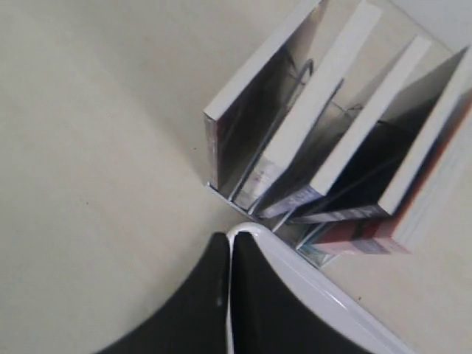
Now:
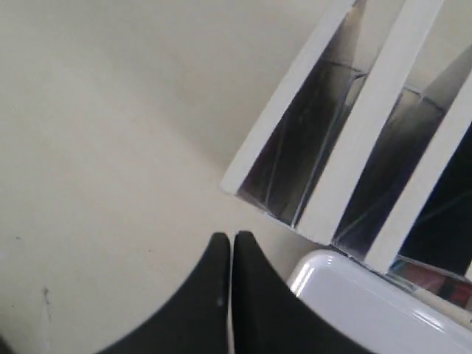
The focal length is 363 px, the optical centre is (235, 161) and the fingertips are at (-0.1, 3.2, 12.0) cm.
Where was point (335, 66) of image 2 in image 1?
[289, 65]
